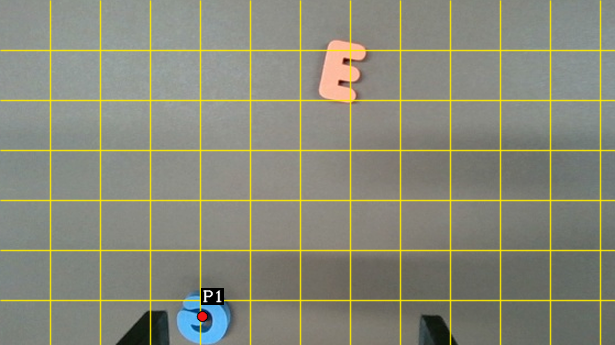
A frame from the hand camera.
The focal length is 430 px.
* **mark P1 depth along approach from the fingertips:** 9.3 cm.
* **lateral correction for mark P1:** Left.
